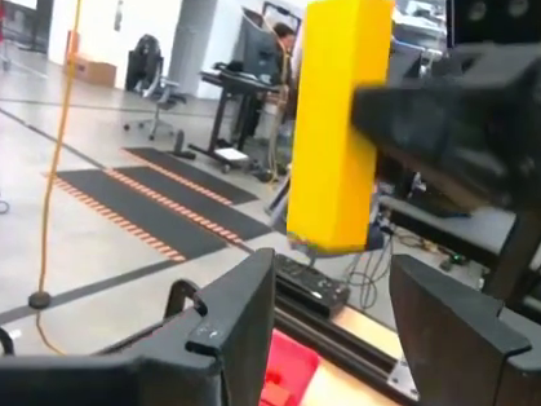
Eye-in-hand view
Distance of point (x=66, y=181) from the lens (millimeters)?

Close to 3035 mm.

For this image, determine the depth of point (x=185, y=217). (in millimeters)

Roughly 2962 mm.

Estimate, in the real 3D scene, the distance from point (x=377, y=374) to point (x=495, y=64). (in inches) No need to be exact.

Estimated: 23 in.

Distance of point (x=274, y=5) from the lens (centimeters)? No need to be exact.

I'd say 504 cm.

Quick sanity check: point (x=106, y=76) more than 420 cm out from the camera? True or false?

True.

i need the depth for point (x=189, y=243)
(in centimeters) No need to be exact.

261 cm from the camera.

